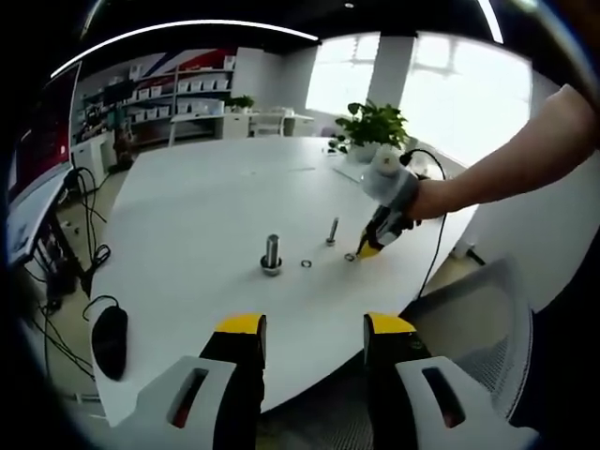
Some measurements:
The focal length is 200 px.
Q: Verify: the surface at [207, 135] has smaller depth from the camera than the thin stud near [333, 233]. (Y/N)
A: N
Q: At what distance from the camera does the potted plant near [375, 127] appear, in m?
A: Maybe 0.913 m.
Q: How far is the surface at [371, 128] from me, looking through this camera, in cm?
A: I'd say 92.2 cm.
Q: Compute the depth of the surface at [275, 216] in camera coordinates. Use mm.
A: Somewhere near 450 mm.
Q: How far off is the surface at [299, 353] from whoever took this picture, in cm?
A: 21.3 cm from the camera.
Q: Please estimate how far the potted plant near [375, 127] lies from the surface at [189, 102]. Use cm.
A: roughly 505.0 cm
